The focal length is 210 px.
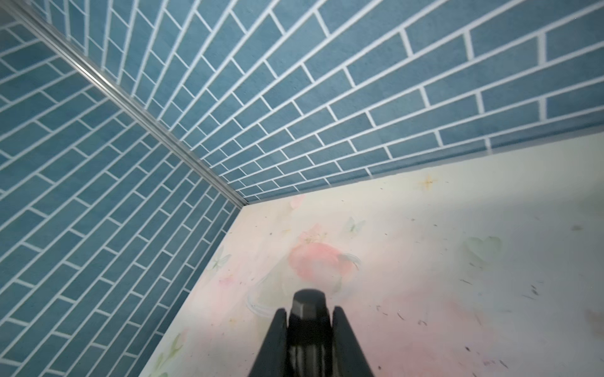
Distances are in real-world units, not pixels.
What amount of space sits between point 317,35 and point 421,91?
18.2cm

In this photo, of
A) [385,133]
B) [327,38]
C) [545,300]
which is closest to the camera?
[545,300]

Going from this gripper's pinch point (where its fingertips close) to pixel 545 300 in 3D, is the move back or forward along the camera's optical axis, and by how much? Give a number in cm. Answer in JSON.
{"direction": "forward", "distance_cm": 10.8}

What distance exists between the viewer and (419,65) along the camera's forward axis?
30.4cm

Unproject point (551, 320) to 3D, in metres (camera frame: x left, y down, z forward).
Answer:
(-0.224, 0.106, 0.192)

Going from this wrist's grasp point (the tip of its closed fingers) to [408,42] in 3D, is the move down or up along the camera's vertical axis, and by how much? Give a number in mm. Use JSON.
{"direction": "up", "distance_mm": 249}

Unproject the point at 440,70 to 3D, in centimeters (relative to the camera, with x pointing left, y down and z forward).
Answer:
(-18.8, -16.6, 29.9)

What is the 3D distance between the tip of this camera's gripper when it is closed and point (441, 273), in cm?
25.1

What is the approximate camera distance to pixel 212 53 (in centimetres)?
42.3

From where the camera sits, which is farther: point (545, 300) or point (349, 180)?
point (349, 180)

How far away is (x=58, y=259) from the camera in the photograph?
51.7cm

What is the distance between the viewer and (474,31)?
0.26m

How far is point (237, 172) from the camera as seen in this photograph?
0.73 meters

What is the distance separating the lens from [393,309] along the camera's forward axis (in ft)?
0.92

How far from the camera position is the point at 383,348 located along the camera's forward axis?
260 millimetres

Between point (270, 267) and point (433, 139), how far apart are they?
16.34 inches

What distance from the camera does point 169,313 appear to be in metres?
0.66

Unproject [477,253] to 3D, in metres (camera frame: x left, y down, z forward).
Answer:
(-0.210, 0.066, 0.260)

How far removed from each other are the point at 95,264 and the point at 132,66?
1.615 ft

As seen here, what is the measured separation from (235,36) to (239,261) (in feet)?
1.63

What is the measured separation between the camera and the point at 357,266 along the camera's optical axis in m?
0.35

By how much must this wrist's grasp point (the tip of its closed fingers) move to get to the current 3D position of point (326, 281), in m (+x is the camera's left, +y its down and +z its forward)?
(-0.036, 0.091, 0.280)

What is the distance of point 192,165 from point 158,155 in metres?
0.11

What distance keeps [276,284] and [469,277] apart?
0.34 meters

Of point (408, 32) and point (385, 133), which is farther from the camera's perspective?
point (385, 133)

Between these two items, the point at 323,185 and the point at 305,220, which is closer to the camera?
the point at 305,220

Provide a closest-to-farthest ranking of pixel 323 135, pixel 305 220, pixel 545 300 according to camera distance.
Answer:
1. pixel 545 300
2. pixel 323 135
3. pixel 305 220
